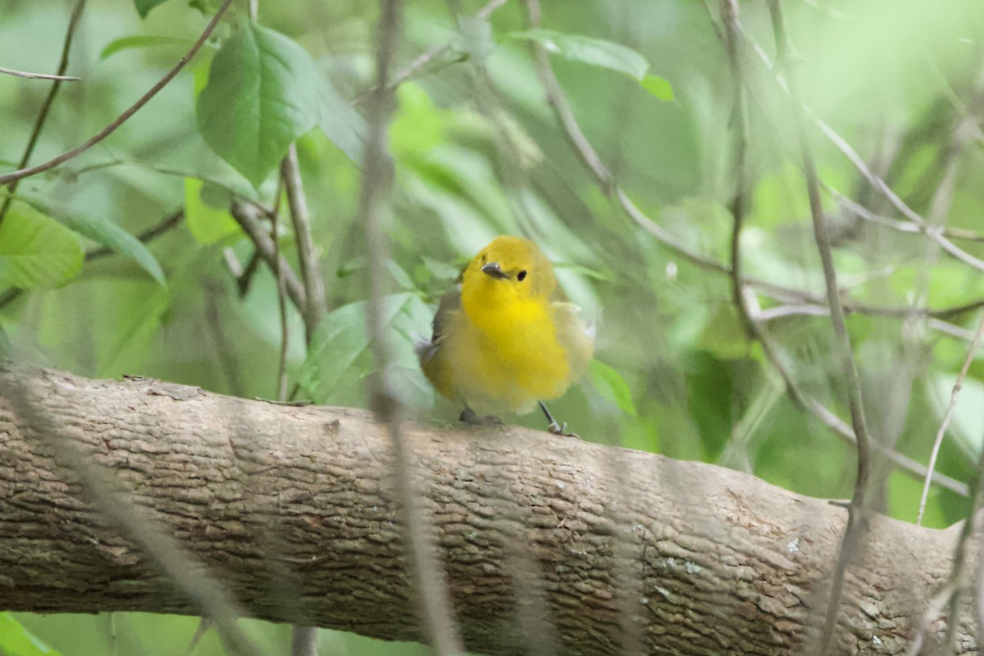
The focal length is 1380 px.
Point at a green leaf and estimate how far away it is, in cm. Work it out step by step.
Position in the image: (259, 100)
Edges: (239, 171), (276, 34)
Size in pixels = sqrt((276 - 239)^2 + (171 - 34)^2) = 142 px
Actual size: about 5.4 cm
Depth = focal length * actual size / size in pixels = 1380 * 5.4 / 142 = 52.5 cm
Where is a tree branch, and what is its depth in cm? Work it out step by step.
Position in the image: (304, 244)
Edges: (290, 146), (310, 342)
Size in pixels = sqrt((310 - 290)^2 + (342 - 146)^2) = 197 px
Actual size: about 9.2 cm
Depth = focal length * actual size / size in pixels = 1380 * 9.2 / 197 = 64.4 cm
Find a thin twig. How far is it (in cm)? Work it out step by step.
Position in the image: (280, 292)
Edges: (277, 180), (284, 400)
Size in pixels = sqrt((284 - 277)^2 + (400 - 180)^2) = 220 px
Actual size: about 10.4 cm
Depth = focal length * actual size / size in pixels = 1380 * 10.4 / 220 = 65.2 cm
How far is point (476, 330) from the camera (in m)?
0.614
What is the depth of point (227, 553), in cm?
51.5
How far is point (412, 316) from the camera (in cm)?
56.7
